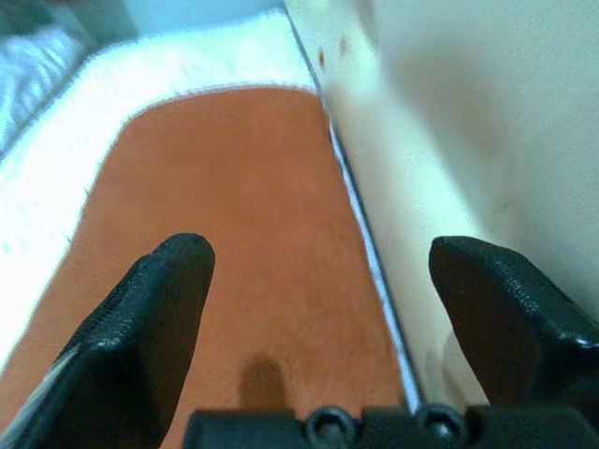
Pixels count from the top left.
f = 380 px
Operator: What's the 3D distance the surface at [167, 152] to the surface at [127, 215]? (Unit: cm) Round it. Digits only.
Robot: 7
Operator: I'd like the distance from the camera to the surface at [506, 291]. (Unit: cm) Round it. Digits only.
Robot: 7
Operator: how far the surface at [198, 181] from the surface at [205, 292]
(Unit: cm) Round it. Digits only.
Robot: 17
